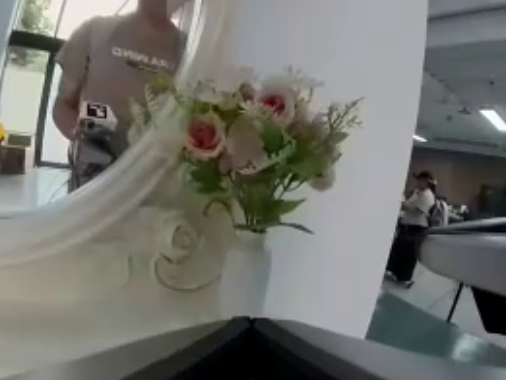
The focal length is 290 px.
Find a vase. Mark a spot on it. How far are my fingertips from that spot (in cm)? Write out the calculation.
Where the fingertips would meet: pixel (268, 317), depth ≈ 11.0 cm
Vase: pixel (249, 262), depth ≈ 34.2 cm
Ahead = object depth - fingertip depth = 34.2 - 11.0 = 23.2 cm
Right of the fingertips ≈ -0.7 cm
Down from the fingertips ≈ 4.2 cm
Distance = sqrt(ahead^2 + right^2 + down^2) = sqrt(23.2^2 + (-0.7)^2 + 4.2^2) = 23.6 cm
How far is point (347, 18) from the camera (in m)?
0.527
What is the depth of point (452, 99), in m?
3.808
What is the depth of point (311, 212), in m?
0.562
